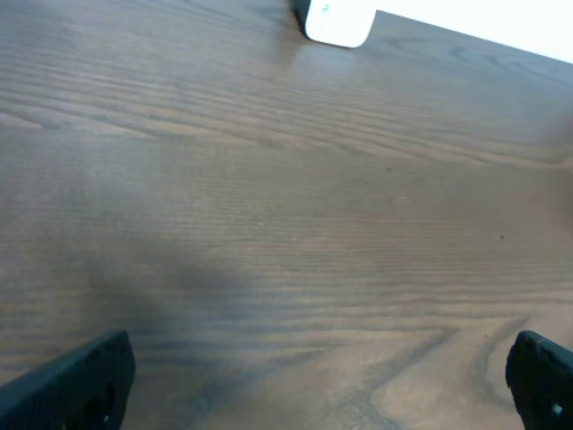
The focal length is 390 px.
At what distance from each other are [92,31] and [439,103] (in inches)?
15.42

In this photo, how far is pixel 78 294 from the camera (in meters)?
0.221

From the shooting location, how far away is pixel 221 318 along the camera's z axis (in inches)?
9.32

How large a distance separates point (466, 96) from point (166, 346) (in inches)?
19.63

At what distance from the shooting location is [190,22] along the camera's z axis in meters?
0.414

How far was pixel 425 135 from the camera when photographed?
428 mm

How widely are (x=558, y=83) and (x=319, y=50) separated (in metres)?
0.518

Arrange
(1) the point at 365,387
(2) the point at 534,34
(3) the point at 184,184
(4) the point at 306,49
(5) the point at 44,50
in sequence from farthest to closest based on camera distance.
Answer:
(2) the point at 534,34 > (4) the point at 306,49 > (5) the point at 44,50 > (3) the point at 184,184 > (1) the point at 365,387

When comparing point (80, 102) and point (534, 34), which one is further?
point (534, 34)

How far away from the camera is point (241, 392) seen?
0.215 m

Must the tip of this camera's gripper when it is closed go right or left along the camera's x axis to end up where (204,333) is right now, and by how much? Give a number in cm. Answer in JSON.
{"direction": "left", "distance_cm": 5.4}

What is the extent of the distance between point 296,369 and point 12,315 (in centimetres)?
15.3

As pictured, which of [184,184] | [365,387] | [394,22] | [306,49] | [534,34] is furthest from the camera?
[534,34]

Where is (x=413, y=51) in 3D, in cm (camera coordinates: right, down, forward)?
(18.6, -23.8, 55.1)

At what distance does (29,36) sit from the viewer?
330 millimetres

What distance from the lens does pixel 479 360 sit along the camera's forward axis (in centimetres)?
27.3

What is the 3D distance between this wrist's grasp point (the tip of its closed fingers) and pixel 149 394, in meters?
0.144

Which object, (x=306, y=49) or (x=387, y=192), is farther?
(x=306, y=49)

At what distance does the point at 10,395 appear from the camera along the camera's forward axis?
6.8 cm

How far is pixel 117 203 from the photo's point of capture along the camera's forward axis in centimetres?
26.1

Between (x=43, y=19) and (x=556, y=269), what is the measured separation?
52.3 centimetres

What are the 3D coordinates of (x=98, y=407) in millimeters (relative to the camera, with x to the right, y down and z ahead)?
(-42, 43, 89)

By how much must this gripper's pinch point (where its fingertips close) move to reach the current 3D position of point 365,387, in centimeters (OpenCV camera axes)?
(4.3, 7.3, 14.2)

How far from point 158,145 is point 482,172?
340 millimetres

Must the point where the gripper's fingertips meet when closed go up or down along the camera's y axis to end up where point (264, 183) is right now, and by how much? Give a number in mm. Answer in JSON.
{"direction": "up", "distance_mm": 59}

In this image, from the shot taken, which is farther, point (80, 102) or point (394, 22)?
point (394, 22)

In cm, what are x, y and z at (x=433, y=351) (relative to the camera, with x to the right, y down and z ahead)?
(10.4, 9.7, 26.6)
